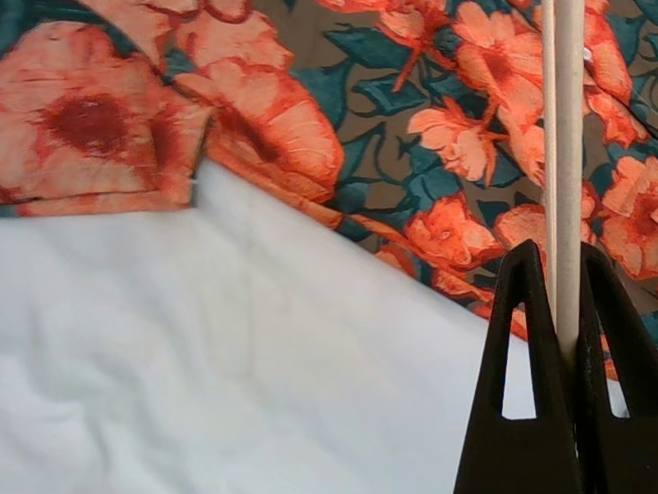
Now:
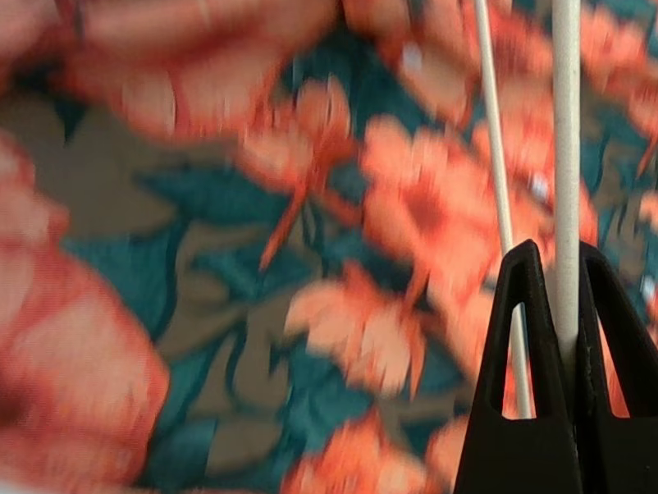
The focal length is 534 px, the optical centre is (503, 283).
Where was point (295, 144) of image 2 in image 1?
[413, 17]
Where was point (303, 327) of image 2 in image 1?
[418, 134]
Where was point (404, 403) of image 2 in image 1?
[481, 187]
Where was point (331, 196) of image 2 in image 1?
[436, 53]
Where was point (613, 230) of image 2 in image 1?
[645, 93]
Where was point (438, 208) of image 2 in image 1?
[506, 65]
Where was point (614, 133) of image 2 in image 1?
[650, 16]
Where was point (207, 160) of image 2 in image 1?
[361, 26]
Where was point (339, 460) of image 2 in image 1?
[439, 219]
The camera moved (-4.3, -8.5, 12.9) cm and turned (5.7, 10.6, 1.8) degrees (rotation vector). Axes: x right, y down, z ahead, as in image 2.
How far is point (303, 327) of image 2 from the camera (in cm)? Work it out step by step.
In image 1: (418, 134)
Lens distortion: small
With the camera's turn undone = (418, 134) rotated by (-5.7, -10.6, -1.8) degrees = (312, 189)
Shift in y = 189 - 327 = -138 px
Pixels from centre = 189 - 283 = -94 px
Depth = (focal length * move down - pixels from centre * move ahead) / shift = (534 * (-8.5) - (-94) * 12.9) / (-138) = (-4539 - (-1212.6)) / (-138) = -3326.4 / (-138) = 24.1 cm
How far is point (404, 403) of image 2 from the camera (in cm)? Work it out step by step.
In image 1: (481, 187)
Lens distortion: small
With the camera's turn undone = (481, 187) rotated by (-5.7, -10.6, -1.8) degrees = (379, 242)
Shift in y = 242 - 403 = -161 px
Pixels from centre = 242 - 283 = -41 px
Depth = (focal length * move down - pixels from centre * move ahead) / shift = (534 * (-8.5) - (-41) * 12.9) / (-161) = (-4539 - (-528.9)) / (-161) = -4010.1 / (-161) = 24.9 cm
